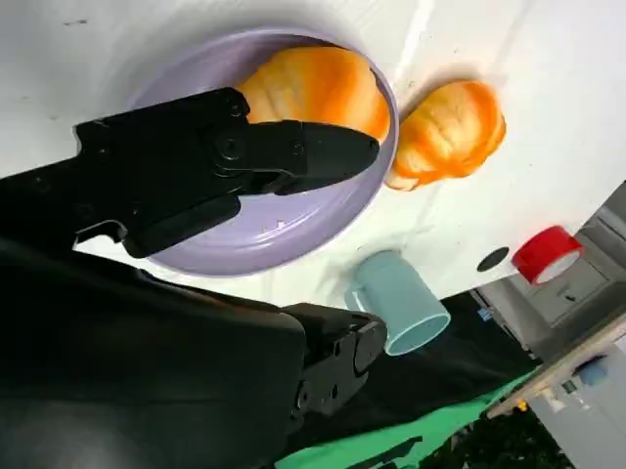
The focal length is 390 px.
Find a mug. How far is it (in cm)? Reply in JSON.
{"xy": [401, 303], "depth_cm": 39.1}
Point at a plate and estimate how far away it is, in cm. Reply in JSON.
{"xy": [294, 230], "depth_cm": 32.1}
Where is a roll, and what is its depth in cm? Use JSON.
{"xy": [319, 87], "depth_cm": 19.3}
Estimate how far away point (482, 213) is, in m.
0.459
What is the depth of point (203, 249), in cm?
28.3
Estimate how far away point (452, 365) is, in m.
0.874
